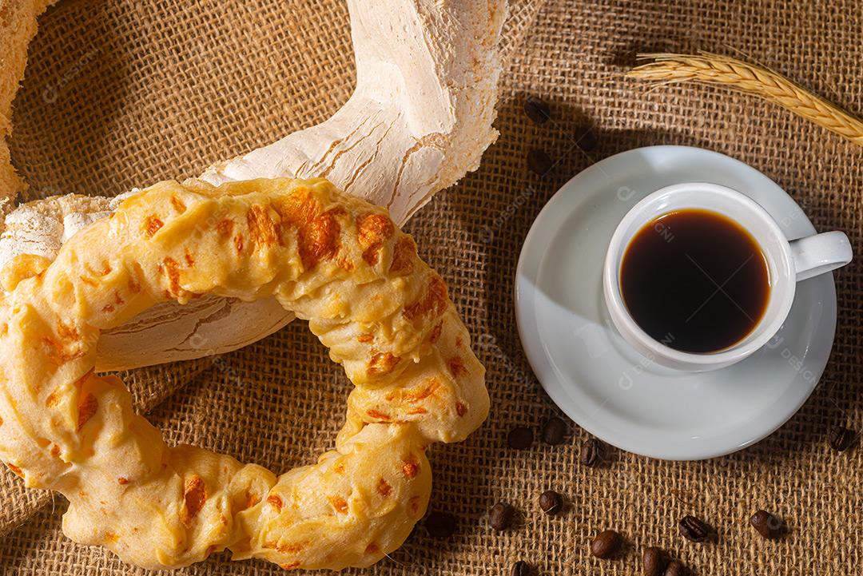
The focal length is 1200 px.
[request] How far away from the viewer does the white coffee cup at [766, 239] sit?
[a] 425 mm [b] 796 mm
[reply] a
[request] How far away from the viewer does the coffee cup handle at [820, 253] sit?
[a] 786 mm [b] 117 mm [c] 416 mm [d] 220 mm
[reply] c
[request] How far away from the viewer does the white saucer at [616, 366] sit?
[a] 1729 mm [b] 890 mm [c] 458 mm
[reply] c
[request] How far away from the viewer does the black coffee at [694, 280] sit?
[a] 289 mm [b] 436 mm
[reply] b
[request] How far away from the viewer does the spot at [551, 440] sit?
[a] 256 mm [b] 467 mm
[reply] b
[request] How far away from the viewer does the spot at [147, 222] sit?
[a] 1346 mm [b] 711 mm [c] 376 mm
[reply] c
